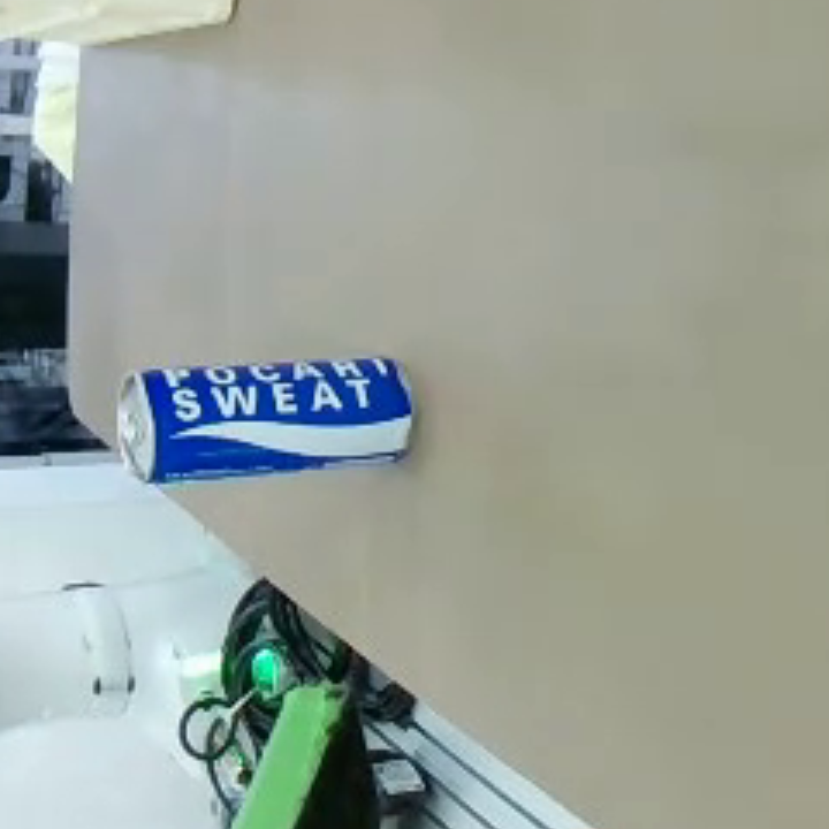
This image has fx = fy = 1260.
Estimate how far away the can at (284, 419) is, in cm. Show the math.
True size ≈ 12.7 cm
Endpoints: (118, 427), (411, 413)
Size in pixels = sqrt((411 - 118)^2 + (427 - 413)^2) = 293 px
Distance = focal length * true size / size in pixels = 1260 * 12.7 / 293 = 54.6 cm
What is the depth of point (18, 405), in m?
2.773
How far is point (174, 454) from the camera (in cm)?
48.3
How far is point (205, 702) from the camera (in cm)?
82.7
